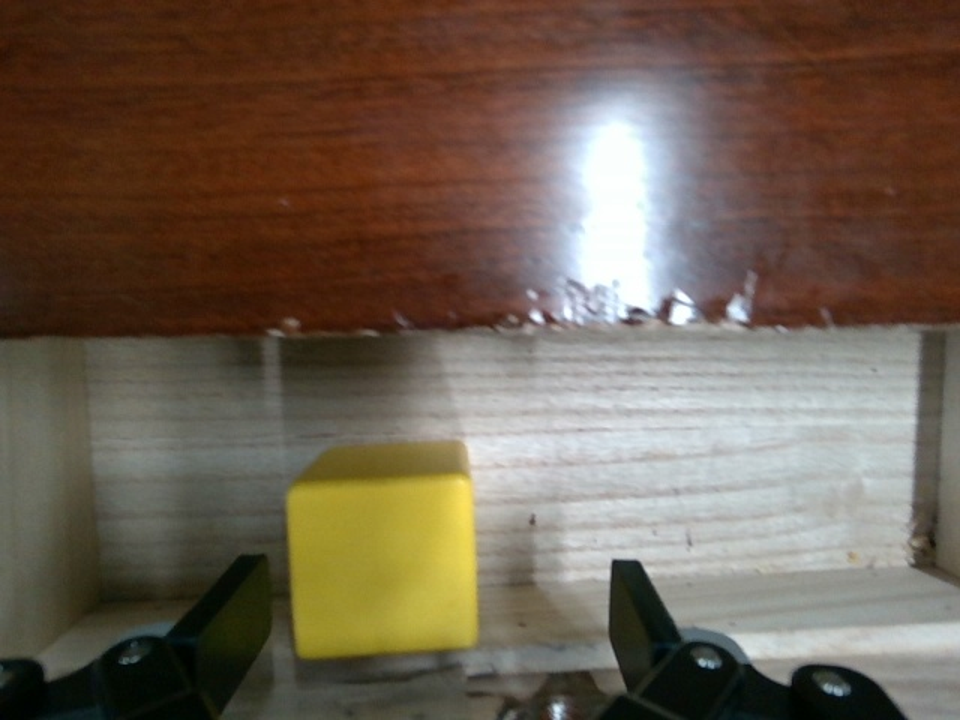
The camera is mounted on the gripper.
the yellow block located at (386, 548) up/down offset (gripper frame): 0.5 in up
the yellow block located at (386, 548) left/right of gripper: left
